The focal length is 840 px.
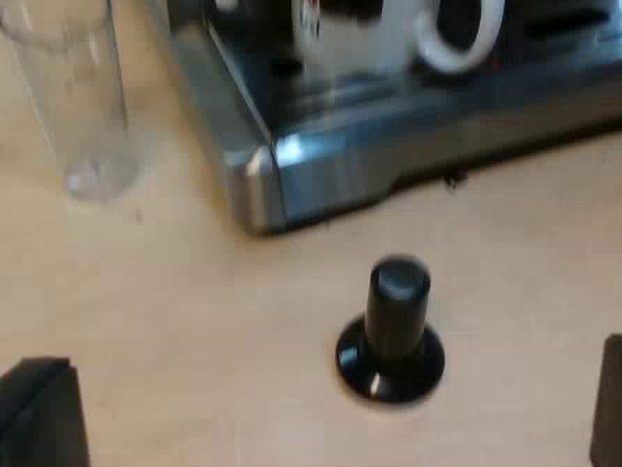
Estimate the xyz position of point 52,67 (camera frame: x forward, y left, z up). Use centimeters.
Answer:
(38.0, 11.6, 7.4)

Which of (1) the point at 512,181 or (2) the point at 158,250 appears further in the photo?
(1) the point at 512,181

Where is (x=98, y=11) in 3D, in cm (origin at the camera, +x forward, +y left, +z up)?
(39.8, 10.0, 10.4)

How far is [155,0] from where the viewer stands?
1.637 feet

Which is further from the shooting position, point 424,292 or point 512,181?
point 512,181

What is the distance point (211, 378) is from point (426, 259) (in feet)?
0.415

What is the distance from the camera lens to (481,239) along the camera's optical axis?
444 millimetres

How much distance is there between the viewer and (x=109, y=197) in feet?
1.500

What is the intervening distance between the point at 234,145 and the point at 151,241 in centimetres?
7.0

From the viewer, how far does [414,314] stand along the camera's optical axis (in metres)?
0.340

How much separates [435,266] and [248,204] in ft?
0.329

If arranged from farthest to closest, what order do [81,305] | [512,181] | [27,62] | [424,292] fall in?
[512,181] → [81,305] → [27,62] → [424,292]

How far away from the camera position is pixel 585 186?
18.58 inches

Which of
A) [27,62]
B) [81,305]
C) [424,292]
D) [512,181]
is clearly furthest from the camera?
[512,181]

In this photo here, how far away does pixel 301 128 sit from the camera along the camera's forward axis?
1.369ft

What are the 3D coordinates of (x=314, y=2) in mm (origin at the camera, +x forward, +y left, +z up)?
(425, -2, 117)

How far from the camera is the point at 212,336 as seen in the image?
0.400 meters

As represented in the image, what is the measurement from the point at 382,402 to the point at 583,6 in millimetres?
270

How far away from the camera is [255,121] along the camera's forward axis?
16.59 inches

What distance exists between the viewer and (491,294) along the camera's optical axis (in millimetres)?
420

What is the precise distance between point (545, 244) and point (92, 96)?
0.789 feet

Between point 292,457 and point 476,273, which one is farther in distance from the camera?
point 476,273

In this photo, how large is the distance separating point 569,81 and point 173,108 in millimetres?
229
